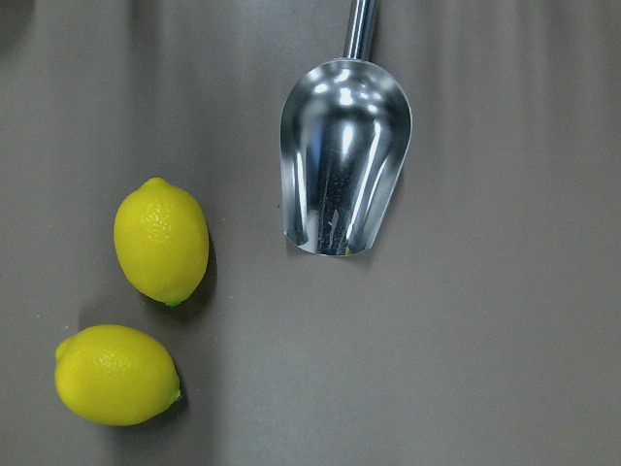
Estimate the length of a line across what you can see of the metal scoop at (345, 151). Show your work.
True size ≈ 16.0 cm
Edges: (345, 44), (345, 254)
Size in pixels = 254 − 44 = 210 px
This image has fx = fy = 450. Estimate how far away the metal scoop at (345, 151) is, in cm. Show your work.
Distance = focal length × true size ÷ size in pixels = 450 × 16.0 ÷ 210 = 34.3 cm
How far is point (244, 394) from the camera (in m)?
0.37
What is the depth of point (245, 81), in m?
0.37
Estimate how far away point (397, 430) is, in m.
0.38
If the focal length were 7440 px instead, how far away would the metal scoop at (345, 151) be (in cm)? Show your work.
Distance = focal length × true size ÷ size in pixels = 7440 × 16.0 ÷ 210 = 566.9 cm
